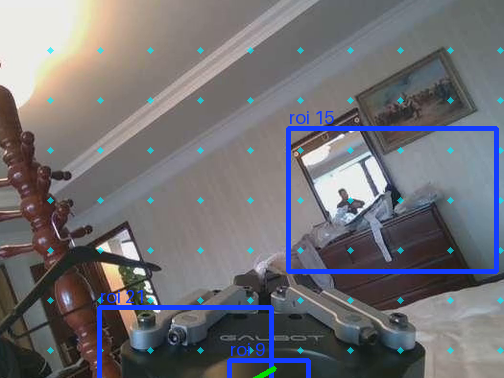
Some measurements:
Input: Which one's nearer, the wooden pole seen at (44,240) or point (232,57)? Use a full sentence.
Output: Comparing the wooden pole seen at (44,240) and point (232,57), the smaller distance from the camera belongs to the wooden pole seen at (44,240).
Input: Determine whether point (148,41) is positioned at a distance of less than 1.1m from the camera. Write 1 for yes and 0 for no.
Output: 0
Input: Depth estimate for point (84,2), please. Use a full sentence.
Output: The camera is separated from point (84,2) by 1.94m.
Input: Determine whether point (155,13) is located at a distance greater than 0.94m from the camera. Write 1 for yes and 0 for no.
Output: 1
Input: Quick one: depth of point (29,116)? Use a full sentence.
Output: The depth of point (29,116) is 2.67m.
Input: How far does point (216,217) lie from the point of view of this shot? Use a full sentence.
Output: Point (216,217) sits 4.22m from the camera.
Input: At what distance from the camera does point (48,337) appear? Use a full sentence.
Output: The range from the camera to point (48,337) is 4.49m.
